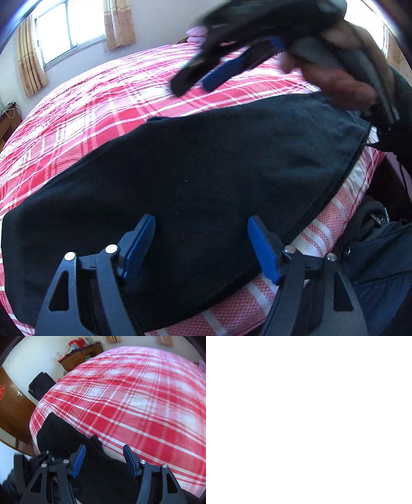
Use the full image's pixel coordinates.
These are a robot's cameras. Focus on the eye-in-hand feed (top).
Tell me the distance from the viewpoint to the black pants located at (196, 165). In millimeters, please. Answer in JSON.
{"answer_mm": 136}

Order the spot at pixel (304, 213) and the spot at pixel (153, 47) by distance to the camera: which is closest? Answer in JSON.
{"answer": "spot at pixel (304, 213)"}

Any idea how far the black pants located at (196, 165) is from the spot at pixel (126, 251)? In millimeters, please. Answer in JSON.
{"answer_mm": 90}

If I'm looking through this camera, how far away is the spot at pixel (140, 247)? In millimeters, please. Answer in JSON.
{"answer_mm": 77}

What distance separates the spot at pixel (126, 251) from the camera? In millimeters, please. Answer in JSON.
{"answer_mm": 66}

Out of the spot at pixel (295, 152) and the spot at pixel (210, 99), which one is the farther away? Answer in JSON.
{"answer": "spot at pixel (210, 99)"}

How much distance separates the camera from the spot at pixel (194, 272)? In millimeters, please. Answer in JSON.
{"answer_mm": 91}

